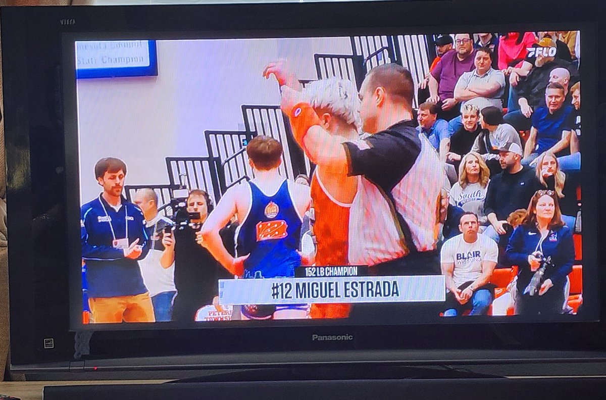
What is the length of the tv stand at its widest or tallest, whichever is longer?
=> 0.61 m
Next, the distance between the tv screen seen at (330,179) and the tv stand seen at (339,373).
=> 0.36 m
What is the distance between the camera and the tv stand?
=> 1.58 m
